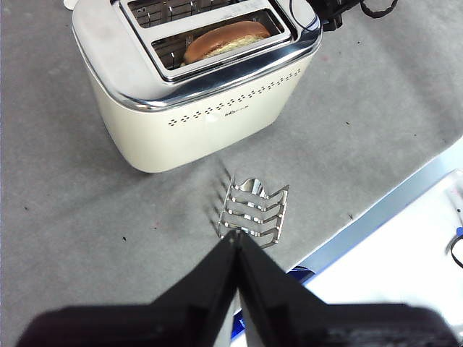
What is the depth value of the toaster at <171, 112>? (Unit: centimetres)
The camera is 30.4 centimetres from the toaster at <171, 112>.

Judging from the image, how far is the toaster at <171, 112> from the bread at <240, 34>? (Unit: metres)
Just about 0.112 metres.

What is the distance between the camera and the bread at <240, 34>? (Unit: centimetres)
Its depth is about 33.6 centimetres.

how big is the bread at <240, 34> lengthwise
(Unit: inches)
Roughly 3.5 inches at its longest.

